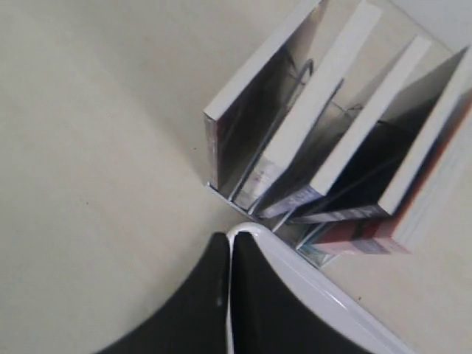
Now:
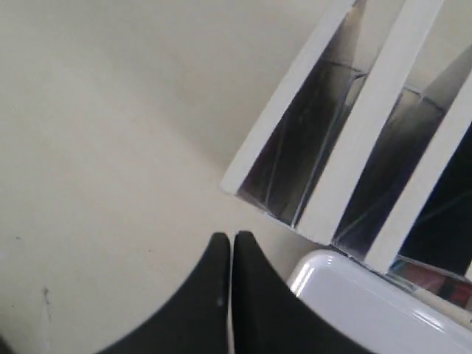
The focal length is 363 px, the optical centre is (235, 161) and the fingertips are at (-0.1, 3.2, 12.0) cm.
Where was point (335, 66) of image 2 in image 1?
[289, 65]
